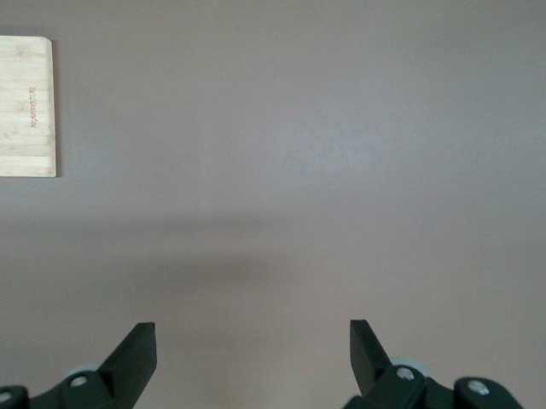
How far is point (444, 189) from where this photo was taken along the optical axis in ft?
1.935

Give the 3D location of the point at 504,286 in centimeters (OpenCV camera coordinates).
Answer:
(42.3, 14.9, 60.2)

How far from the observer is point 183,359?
62.1cm

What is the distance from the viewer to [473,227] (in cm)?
59.5

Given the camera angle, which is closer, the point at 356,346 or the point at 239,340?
the point at 356,346

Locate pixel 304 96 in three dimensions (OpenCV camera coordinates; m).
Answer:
(0.051, -0.192, 0.580)

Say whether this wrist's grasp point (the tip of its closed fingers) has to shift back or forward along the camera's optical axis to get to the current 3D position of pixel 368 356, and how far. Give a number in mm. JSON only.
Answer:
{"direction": "back", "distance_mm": 45}

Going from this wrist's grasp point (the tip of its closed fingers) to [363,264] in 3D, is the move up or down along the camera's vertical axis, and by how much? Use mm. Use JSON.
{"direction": "down", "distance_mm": 48}

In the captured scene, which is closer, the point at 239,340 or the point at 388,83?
the point at 388,83

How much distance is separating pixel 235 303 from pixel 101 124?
0.405 metres

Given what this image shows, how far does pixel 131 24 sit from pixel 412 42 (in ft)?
1.613

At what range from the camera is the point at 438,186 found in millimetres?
590

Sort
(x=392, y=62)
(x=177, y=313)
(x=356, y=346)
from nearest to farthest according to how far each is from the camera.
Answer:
(x=356, y=346), (x=392, y=62), (x=177, y=313)

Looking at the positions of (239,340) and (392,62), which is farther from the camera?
(239,340)

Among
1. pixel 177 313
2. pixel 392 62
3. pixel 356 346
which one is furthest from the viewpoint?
pixel 177 313

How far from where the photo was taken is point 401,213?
59.4 centimetres

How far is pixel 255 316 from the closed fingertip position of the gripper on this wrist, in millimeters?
473

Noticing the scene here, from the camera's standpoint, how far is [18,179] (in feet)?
1.952

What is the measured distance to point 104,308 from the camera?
0.615 meters

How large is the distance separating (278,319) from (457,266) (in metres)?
0.344

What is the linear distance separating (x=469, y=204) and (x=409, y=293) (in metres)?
0.194

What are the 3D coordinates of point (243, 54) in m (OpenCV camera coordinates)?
(-0.055, -0.266, 0.575)

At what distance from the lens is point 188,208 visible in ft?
1.963

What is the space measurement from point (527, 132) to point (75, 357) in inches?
36.61

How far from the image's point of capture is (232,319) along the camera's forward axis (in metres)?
0.614

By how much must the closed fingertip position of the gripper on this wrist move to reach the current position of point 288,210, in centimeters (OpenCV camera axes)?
(3.5, -5.1, 43.3)

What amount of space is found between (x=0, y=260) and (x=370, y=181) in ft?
2.290
